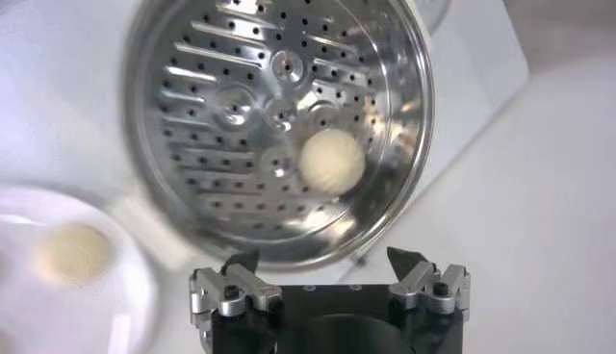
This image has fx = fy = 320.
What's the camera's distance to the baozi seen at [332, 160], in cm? 32.5 centimeters.
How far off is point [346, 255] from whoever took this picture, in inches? 12.2 inches.
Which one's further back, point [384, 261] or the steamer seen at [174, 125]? Point [384, 261].
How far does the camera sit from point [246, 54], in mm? 324 millimeters.
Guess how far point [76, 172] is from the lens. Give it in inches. 16.1 inches.
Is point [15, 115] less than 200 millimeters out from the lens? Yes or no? No.
